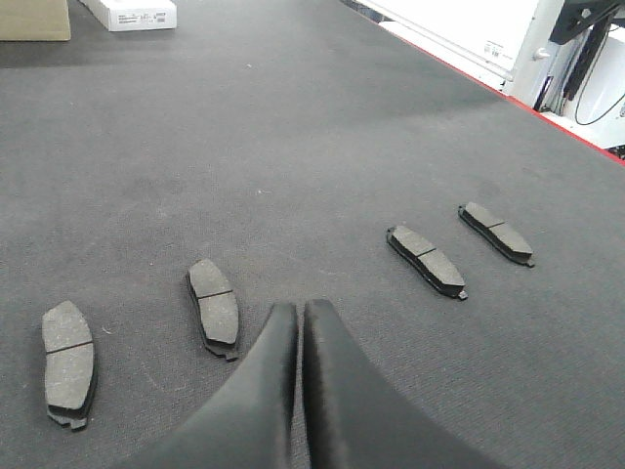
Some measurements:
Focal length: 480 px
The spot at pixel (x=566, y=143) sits 83 cm from the camera.
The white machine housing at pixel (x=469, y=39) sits 108 cm from the camera.
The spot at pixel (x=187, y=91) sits 78 cm from the camera.
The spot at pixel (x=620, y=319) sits 50 cm from the camera.
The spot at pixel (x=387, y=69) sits 101 cm from the camera.
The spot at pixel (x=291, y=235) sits 53 cm from the camera.
